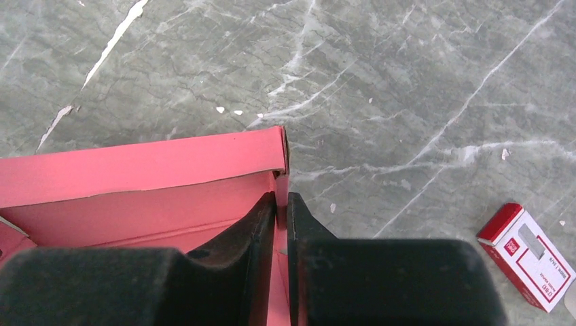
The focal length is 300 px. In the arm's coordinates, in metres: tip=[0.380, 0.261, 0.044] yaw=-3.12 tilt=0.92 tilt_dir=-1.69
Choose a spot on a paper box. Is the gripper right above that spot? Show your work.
Paper box: pixel (140, 214)
Where the gripper would land: (274, 193)
Gap right in the picture ≈ -0.075 m
Gap up in the picture ≈ -0.010 m
Picture right, in the arm's axes = (cos(yaw), sin(yaw)) = (cos(-3.12), sin(-3.12)) = (-1.000, -0.022)
Picture up, in the arm's axes = (-sin(yaw), cos(yaw)) = (0.022, -1.000)
Move = gap right × picture right + gap up × picture up = -0.075 × (-1.000, -0.022) + (-0.010) × (0.022, -1.000) = (0.075, 0.012) m
New position = tip + move = (0.380, 0.261) + (0.075, 0.012) = (0.455, 0.273) m
Distance to move = √(0.075² + 0.012²) = 0.076 m
Lined up (within 0.02 m)? 0.076 ≥ 0.02, so no
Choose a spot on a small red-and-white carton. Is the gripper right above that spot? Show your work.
Small red-and-white carton: pixel (515, 241)
Where the gripper would land: (274, 193)
Gap right in the picture ≈ 0.167 m
Gap up in the picture ≈ -0.035 m
Picture right, in the arm's axes = (cos(yaw), sin(yaw)) = (cos(-3.12), sin(-3.12)) = (-1.000, -0.022)
Picture up, in the arm's axes = (-sin(yaw), cos(yaw)) = (0.022, -1.000)
Move = gap right × picture right + gap up × picture up = 0.167 × (-1.000, -0.022) + (-0.035) × (0.022, -1.000) = (-0.168, 0.031) m
New position = tip + move = (0.380, 0.261) + (-0.168, 0.031) = (0.212, 0.292) m
Distance to move = √((-0.168)² + 0.031²) = 0.171 m
Lined up (within 0.02 m)? 0.171 ≥ 0.02, so no
